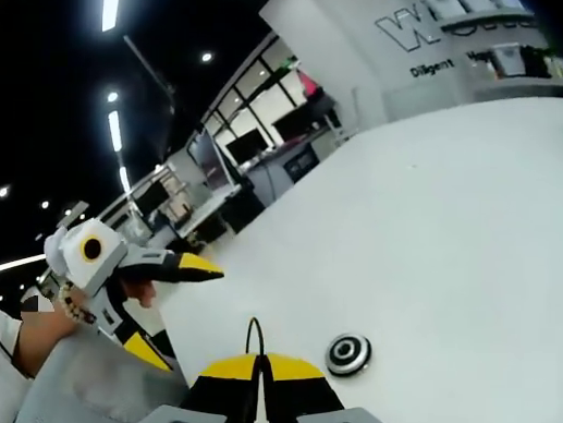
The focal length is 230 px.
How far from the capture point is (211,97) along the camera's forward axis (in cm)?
371.0

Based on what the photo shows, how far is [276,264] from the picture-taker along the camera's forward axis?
42.2 cm

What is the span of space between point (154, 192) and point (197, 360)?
3573 mm

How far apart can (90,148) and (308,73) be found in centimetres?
325.9

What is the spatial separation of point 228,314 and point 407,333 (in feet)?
0.940

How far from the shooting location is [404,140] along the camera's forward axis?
2.149ft

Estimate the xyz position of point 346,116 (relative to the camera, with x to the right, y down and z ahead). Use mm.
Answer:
(687, -1001, 2189)

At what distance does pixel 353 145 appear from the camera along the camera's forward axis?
37.59 inches

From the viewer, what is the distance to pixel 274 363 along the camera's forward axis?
0.267 ft

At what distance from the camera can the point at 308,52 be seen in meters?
1.943

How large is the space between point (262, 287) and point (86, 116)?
3246 mm

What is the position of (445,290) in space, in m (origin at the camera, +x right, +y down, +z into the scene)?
(0.171, 0.074, 0.182)

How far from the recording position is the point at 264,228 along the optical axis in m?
0.636

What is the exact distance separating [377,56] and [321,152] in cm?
118.9

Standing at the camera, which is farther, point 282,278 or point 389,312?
point 282,278

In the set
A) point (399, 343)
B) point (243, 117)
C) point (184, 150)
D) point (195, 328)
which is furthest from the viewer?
point (184, 150)

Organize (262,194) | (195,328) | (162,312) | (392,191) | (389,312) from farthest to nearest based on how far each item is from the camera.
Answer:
(262,194) → (162,312) → (392,191) → (195,328) → (389,312)

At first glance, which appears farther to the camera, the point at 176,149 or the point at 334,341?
the point at 176,149

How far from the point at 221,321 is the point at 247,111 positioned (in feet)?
13.613

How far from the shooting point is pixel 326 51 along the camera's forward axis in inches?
71.99

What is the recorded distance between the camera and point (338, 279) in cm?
29.5

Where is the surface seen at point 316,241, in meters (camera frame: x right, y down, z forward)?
(0.064, 0.054, 0.417)

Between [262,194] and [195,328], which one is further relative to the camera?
[262,194]
